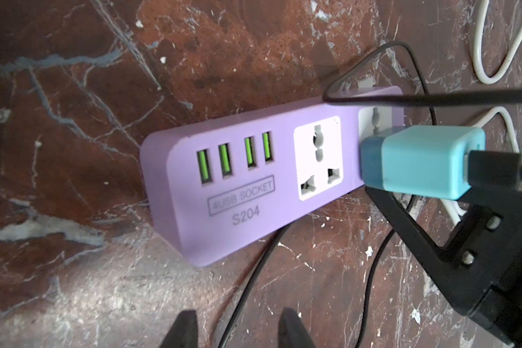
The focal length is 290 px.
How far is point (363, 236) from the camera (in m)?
0.230
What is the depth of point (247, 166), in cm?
11.8
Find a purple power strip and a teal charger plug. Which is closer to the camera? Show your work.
Purple power strip: at (219, 214), depth ≈ 11.3 cm
Teal charger plug: at (414, 159), depth ≈ 13.7 cm
Depths: 11.3 < 13.7
Answer: purple power strip
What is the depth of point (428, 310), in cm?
31.9
